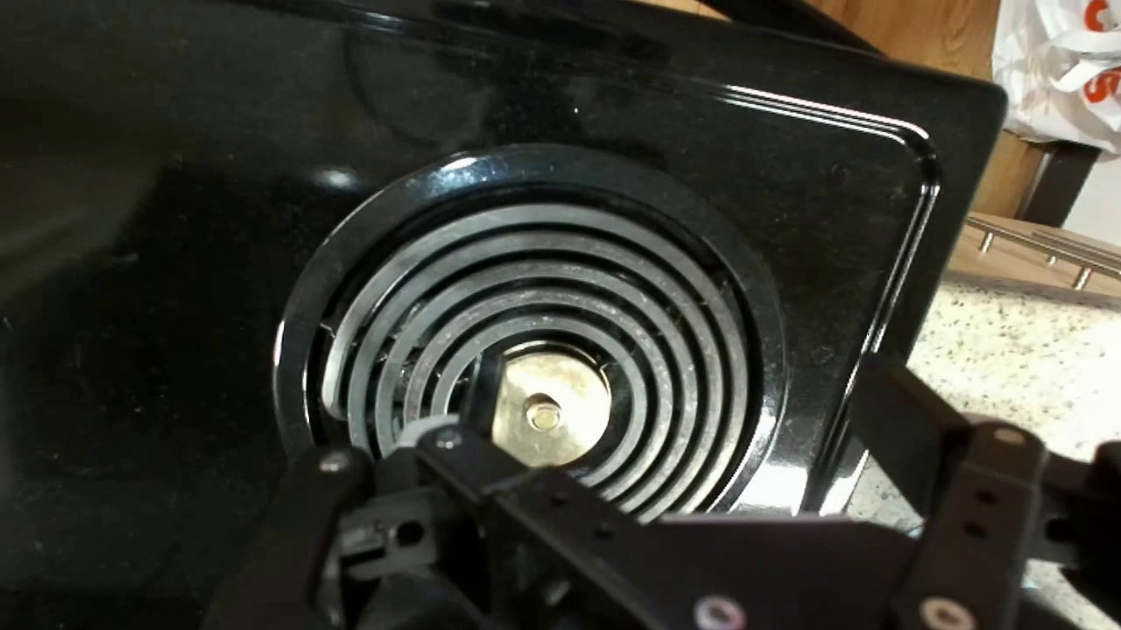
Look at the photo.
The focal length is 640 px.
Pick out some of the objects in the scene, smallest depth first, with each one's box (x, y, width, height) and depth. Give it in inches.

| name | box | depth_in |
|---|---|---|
| black electric stove | [0, 0, 1004, 628] | 10.3 |
| white plastic bag | [992, 0, 129, 153] | 39.2 |

